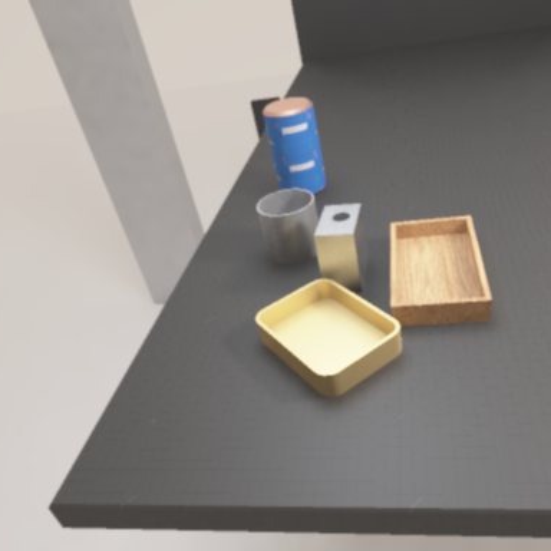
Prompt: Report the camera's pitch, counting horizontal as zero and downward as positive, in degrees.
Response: 32°

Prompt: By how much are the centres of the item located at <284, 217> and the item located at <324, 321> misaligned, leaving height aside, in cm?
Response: 18 centimetres

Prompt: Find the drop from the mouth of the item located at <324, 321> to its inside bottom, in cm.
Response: 2 centimetres

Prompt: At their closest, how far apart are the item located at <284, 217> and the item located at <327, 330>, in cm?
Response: 8 centimetres

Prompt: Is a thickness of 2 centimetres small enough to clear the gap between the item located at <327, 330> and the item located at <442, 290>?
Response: Nope

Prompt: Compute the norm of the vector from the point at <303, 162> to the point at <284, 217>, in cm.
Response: 17 centimetres

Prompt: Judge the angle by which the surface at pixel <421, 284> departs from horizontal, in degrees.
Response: 0°

